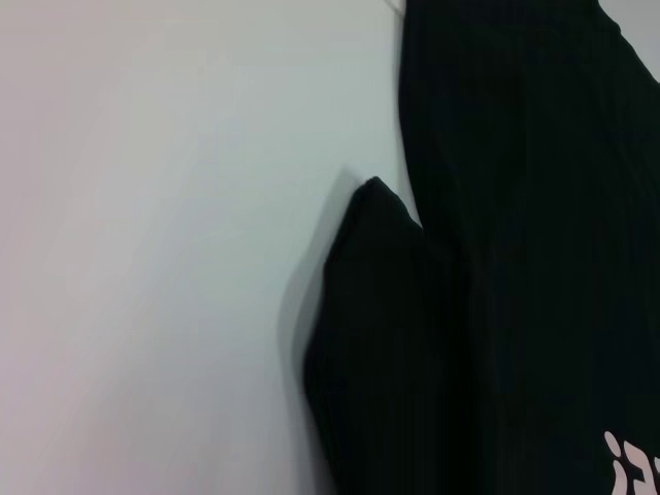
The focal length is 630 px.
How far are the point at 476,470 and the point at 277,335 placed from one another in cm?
9.4

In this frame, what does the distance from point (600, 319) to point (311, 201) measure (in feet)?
0.73

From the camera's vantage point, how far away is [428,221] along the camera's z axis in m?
0.27

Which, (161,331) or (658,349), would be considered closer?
(161,331)

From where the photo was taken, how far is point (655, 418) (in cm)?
37.4

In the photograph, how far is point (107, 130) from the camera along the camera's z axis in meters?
0.18

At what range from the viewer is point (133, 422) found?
15.4 cm

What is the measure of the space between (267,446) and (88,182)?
8.8cm

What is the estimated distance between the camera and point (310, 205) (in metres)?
0.23

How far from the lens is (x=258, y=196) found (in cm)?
20.9

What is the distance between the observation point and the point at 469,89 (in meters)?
0.34

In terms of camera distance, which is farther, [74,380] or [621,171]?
[621,171]

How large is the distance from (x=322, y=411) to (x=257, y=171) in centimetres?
8.2

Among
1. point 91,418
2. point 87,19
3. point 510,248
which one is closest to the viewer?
point 91,418

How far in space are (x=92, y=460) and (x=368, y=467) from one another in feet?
0.29

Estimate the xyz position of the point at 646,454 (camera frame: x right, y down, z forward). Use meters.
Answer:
(0.177, 0.111, 0.346)

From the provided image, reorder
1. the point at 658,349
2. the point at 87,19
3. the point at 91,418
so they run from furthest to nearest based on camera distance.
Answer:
the point at 658,349
the point at 87,19
the point at 91,418

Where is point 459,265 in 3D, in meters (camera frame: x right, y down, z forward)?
(0.058, 0.006, 0.266)

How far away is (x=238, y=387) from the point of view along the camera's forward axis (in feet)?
0.59

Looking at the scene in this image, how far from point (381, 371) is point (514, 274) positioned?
122mm

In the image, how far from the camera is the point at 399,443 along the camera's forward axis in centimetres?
21.5

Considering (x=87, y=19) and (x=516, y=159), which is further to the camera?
(x=516, y=159)

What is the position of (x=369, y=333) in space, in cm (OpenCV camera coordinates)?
(1.7, 2.9, 22.3)
